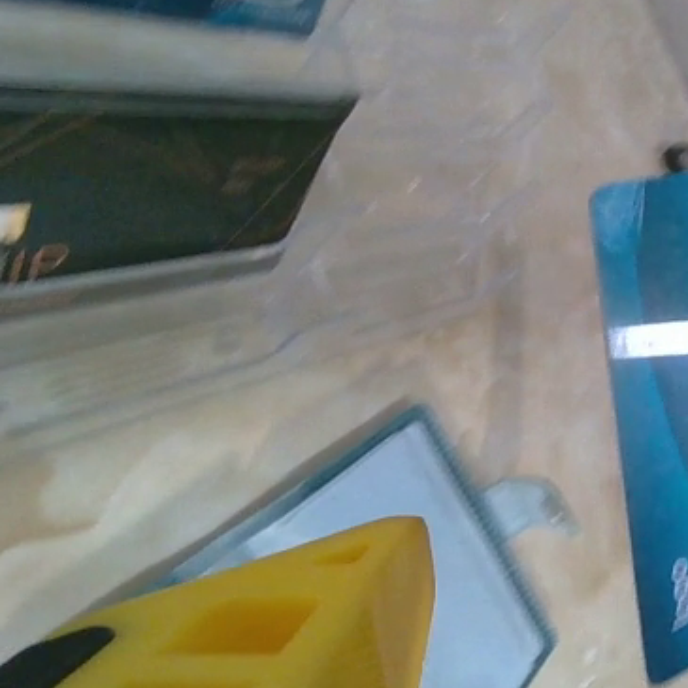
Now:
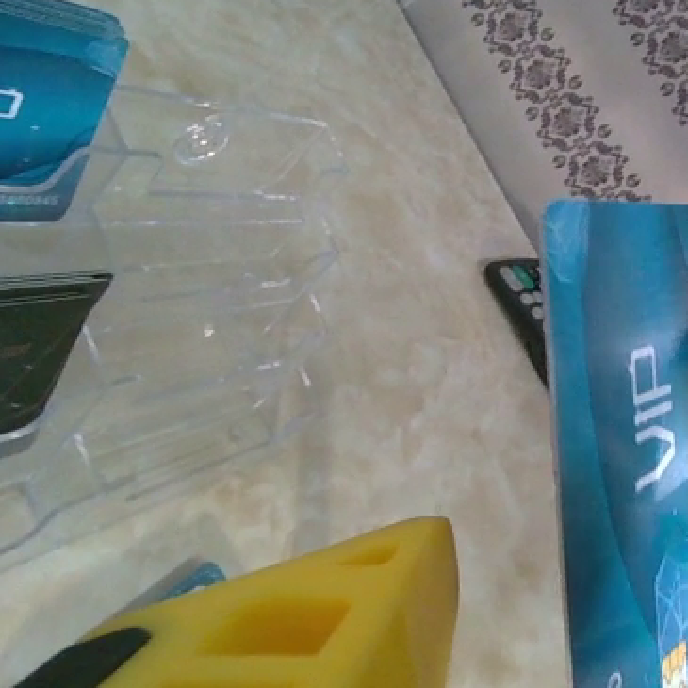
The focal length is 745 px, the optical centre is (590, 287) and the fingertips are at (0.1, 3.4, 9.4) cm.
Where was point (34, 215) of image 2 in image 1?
[288, 28]
